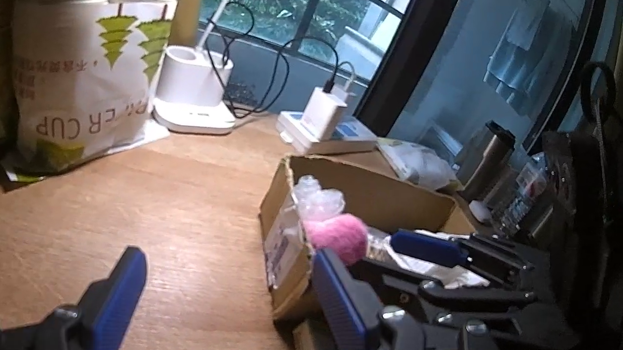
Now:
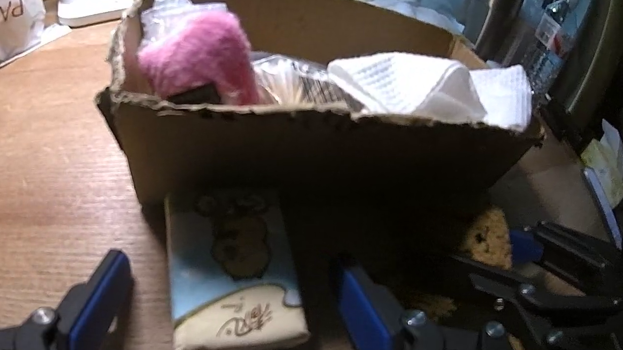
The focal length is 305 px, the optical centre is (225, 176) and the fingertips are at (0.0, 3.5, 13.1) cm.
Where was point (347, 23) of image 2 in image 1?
[394, 197]
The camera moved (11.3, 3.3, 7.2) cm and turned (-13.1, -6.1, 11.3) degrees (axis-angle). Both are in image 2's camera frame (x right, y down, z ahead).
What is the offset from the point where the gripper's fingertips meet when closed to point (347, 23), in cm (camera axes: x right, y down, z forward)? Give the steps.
Match in image 1: (394, 197)
Lens distortion: too large to triangulate
Depth by eye ~ 19.2 cm
Right of the camera ~ 9.0 cm
Down from the camera ~ -11.3 cm
From the fingertips = (right, down, depth) - fingertips = (9.0, -11.3, 19.2) - (0.0, 3.5, 13.1) = (9.0, -14.8, 6.1) cm
Between the fingers? no
